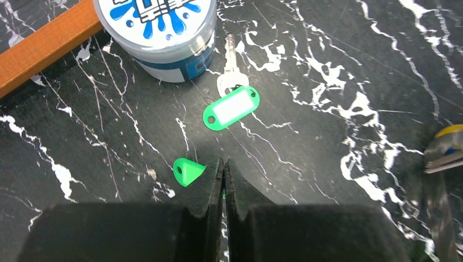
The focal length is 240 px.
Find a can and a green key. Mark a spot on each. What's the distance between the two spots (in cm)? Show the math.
Can: pixel (158, 27), depth ≈ 12.1 cm
Green key: pixel (187, 171), depth ≈ 18.1 cm
Difference in the image plane ≈ 8.4 cm
Depth difference = 18.1 - 12.1 = 6.0 cm
Straight-line distance = sqrt(difference in the image plane^2 + depth difference^2) = sqrt(8.4^2 + 6.0^2) = 10.3 cm
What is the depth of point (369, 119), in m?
0.20
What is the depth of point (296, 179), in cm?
19.5
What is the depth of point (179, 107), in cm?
19.0
